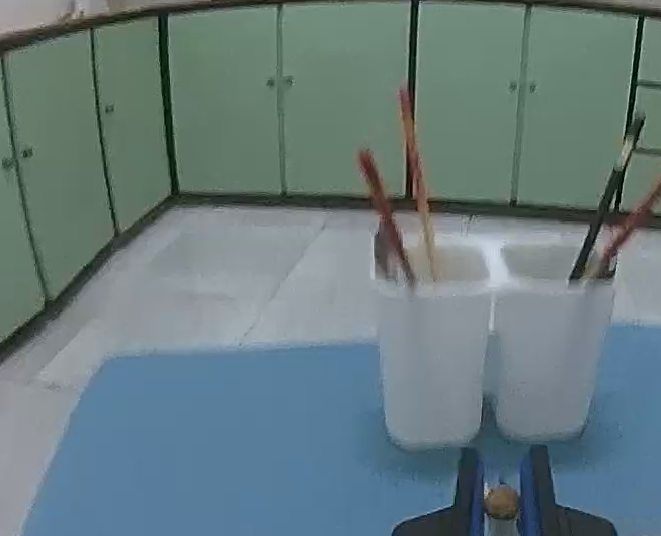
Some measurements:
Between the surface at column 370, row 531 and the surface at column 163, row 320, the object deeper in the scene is the surface at column 163, row 320.
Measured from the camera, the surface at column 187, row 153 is 2.32 m away.
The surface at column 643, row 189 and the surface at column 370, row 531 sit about 1.93 m from each other.
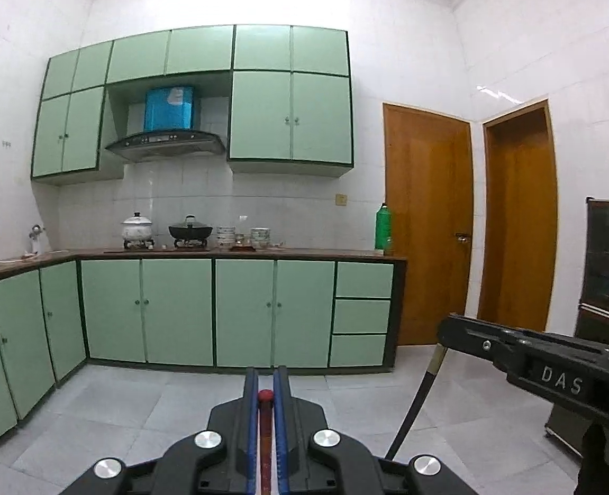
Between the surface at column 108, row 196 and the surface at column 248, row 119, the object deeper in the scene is the surface at column 108, row 196.
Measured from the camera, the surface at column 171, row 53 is 1.81 m away.
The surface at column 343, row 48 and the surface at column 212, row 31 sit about 0.89 m from each other.
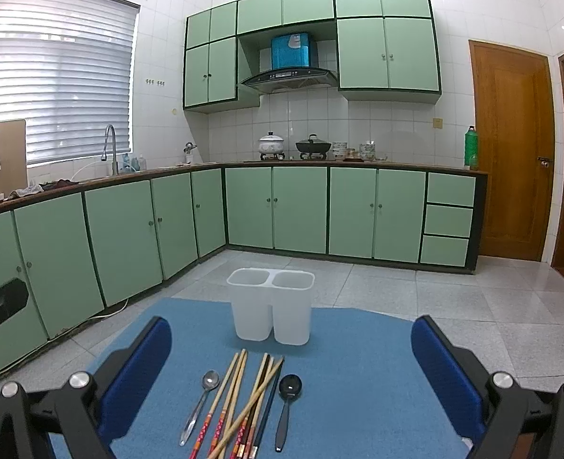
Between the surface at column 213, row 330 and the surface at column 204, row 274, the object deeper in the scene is the surface at column 204, row 274.
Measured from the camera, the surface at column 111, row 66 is 1.76 m away.
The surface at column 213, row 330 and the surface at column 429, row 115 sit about 2.45 m from each other.
